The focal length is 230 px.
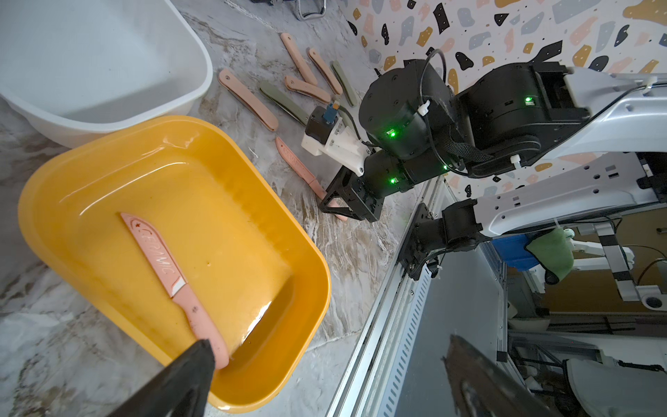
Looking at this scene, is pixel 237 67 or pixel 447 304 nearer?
pixel 237 67

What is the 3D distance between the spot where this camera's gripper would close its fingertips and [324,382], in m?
0.270

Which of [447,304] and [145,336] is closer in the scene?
[145,336]

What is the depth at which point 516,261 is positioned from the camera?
90.2cm

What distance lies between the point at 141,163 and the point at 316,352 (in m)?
0.291

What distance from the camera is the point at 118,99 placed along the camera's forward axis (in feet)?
0.790

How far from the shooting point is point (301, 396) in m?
0.290

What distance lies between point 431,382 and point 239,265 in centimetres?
44.0

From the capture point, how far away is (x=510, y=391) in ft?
0.210

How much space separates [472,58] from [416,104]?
53.2 cm

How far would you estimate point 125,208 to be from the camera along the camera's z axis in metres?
0.223

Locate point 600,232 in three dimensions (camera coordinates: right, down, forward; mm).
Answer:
(687, 35, 592)

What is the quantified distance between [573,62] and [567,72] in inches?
17.66

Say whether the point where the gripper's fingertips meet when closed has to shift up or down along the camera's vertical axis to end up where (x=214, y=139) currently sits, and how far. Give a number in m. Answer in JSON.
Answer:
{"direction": "up", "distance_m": 0.126}

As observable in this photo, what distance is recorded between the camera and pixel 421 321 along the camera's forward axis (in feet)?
1.608

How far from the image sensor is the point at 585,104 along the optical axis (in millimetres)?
200

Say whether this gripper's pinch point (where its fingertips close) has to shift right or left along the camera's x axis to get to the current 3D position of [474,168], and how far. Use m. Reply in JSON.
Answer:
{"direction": "right", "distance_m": 0.148}

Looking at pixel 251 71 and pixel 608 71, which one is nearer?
pixel 251 71

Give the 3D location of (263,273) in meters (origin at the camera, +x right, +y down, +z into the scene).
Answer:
(-0.082, 0.066, 0.290)

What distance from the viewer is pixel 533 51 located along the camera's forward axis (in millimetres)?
509

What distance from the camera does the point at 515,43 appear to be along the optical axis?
0.516 meters

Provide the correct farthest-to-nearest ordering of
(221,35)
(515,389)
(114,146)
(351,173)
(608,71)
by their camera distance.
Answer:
1. (608,71)
2. (221,35)
3. (351,173)
4. (114,146)
5. (515,389)

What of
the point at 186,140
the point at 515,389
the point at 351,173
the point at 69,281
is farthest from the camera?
the point at 351,173

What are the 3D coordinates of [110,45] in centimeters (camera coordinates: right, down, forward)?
(-23.1, -17.0, 24.7)

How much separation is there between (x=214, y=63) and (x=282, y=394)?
41.0 cm

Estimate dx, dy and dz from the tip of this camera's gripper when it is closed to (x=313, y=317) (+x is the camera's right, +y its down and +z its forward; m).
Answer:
(-0.018, 0.055, 0.169)

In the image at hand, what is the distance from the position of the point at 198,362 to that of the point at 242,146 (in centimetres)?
28.4
